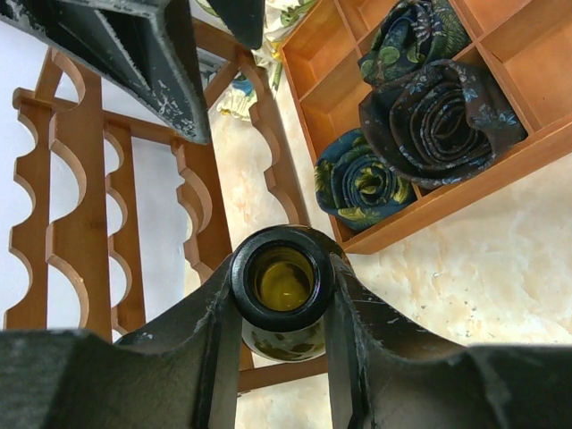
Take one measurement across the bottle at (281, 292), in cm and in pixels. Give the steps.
Actual span ≈ 4.4 cm
Edges: (265, 357), (298, 226)
Apparent span = √((298 - 265)² + (357 - 226)²) = 135 px
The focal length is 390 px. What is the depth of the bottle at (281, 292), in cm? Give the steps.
Depth = focal length · actual span / apparent span = 390 · 4.4 / 135 = 12.7 cm
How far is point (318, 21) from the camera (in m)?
0.425
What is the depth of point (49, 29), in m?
0.147
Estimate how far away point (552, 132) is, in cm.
22.9
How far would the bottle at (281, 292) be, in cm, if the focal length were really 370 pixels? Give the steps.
Depth = focal length · actual span / apparent span = 370 · 4.4 / 135 = 12.1 cm
